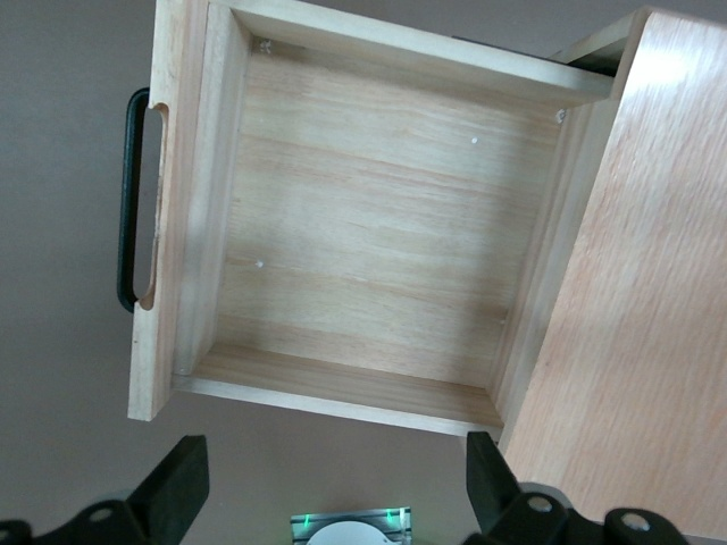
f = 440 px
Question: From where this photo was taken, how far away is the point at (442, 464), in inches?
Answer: The depth is 27 in.

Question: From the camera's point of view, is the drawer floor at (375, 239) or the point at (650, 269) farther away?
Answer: The drawer floor at (375, 239), it's more distant.

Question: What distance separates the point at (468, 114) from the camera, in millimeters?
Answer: The depth is 361 mm.

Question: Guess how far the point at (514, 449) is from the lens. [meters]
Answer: About 0.31 m.

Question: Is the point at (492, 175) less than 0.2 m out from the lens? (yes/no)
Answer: no

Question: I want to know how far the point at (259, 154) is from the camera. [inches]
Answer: Close to 14 in.

